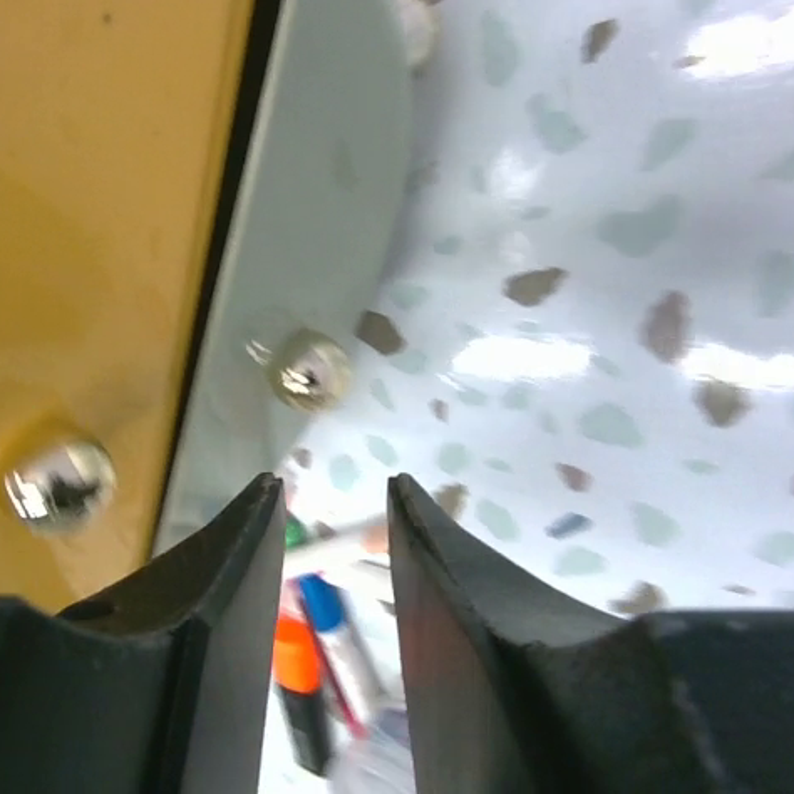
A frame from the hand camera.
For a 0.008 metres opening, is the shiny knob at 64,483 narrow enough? no
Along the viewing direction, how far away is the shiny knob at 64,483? around 12.9 centimetres
